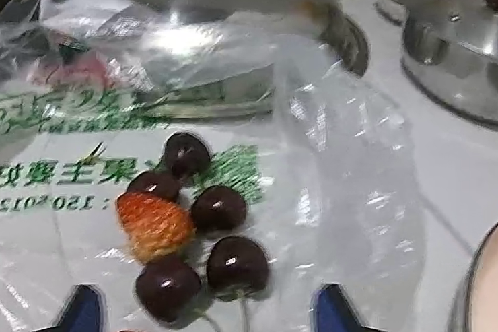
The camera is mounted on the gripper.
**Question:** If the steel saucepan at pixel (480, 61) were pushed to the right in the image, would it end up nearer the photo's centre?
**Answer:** No

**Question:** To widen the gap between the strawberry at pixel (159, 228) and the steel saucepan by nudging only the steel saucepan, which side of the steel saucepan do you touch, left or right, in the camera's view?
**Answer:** Left

